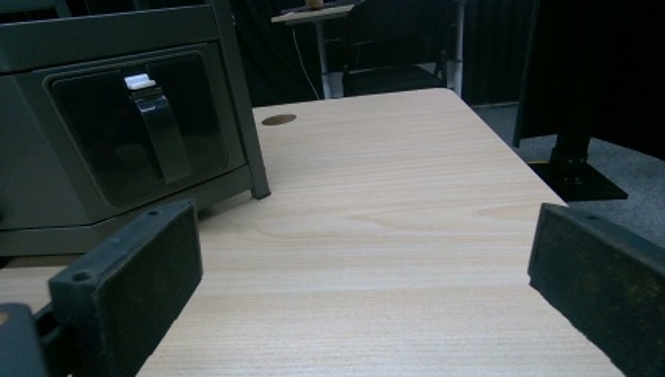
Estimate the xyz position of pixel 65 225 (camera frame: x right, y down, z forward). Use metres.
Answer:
(-0.222, 0.030, 0.282)

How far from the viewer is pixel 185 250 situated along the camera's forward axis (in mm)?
82

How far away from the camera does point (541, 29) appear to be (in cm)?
107.4

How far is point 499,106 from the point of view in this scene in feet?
7.748

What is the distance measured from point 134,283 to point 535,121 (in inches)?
55.43

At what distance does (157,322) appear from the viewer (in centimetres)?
7.2

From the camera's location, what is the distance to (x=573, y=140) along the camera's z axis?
4.101 ft

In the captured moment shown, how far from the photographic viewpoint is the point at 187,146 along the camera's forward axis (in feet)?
0.984

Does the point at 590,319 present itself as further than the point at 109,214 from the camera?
No

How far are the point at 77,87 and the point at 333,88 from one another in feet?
6.403

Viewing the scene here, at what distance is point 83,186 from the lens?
0.265 metres

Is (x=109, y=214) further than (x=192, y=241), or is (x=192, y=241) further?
(x=109, y=214)

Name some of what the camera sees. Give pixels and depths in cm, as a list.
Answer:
- dark latch (160,132): 27.4 cm

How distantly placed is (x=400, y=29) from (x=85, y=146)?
141.9 cm

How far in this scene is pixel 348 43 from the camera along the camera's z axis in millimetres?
1416

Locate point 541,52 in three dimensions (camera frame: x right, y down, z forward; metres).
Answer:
(0.685, -0.444, 1.107)

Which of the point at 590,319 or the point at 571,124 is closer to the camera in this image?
the point at 590,319

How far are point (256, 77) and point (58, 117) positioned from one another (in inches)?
86.72
